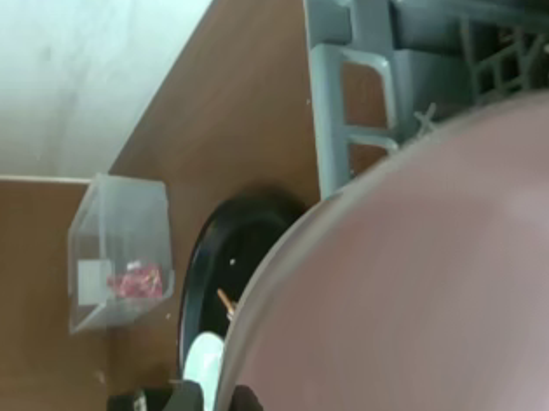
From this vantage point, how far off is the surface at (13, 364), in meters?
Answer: About 1.038m.
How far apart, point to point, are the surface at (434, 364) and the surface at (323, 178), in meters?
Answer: About 0.129m.
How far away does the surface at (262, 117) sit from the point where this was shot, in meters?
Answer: About 0.536m.
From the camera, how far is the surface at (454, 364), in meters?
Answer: About 0.126m.
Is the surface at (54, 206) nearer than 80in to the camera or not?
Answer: Yep.
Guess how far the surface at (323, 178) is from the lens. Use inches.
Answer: About 9.7in.
